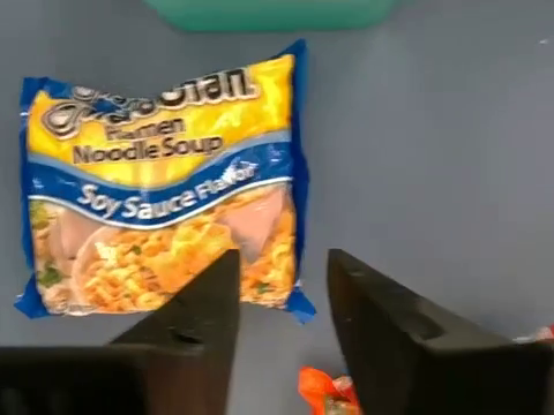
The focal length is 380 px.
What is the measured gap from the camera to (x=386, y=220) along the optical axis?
179 millimetres

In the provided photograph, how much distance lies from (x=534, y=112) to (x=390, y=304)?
0.490ft

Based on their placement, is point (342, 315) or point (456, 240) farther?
point (456, 240)

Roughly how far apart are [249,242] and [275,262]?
13 mm

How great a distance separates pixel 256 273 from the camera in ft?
0.506

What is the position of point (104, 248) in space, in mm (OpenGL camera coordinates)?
(-74, -18, -157)

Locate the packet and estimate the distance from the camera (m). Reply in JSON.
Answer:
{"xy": [166, 183], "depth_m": 0.155}

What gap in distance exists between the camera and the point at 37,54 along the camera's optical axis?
0.192 metres

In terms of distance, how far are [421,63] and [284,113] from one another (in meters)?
0.074

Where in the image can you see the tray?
(270,9)

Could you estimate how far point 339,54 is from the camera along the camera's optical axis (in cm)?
17.9

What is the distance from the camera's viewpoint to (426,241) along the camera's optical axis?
17.8cm

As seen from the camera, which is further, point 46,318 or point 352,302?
point 46,318

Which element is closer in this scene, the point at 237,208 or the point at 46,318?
the point at 237,208

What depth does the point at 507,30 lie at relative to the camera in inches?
6.78

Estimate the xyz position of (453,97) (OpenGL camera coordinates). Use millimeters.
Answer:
(80, 50, -175)

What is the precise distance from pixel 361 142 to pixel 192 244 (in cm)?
9.1

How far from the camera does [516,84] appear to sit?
17.3 cm

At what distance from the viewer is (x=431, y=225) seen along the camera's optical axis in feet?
0.583
